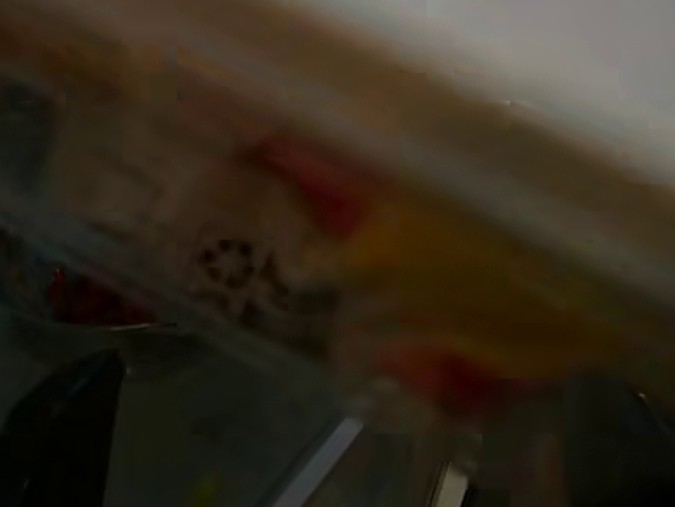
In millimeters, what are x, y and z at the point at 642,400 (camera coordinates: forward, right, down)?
(95, 41, 20)

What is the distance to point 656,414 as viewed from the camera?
3.61 inches

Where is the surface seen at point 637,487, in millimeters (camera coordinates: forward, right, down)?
(85, 36, 28)

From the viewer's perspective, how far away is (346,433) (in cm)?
38.9

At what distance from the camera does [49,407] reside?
0.280 feet

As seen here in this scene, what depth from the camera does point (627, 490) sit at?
0.087 metres

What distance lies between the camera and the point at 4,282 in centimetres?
39.8

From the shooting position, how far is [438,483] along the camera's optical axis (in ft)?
1.965

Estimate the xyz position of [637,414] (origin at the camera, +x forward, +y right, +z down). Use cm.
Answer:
(9.2, 3.9, 2.1)

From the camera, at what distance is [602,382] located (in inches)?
4.00

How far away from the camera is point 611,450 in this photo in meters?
0.091

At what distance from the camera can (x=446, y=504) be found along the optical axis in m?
0.603
